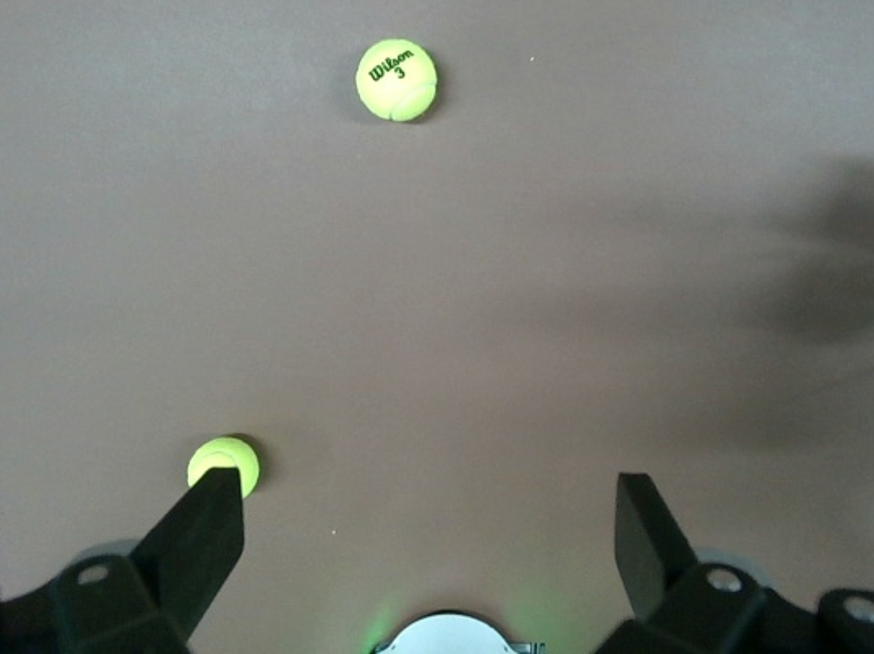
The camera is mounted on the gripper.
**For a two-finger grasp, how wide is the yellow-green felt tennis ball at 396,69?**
roughly 0.068 m

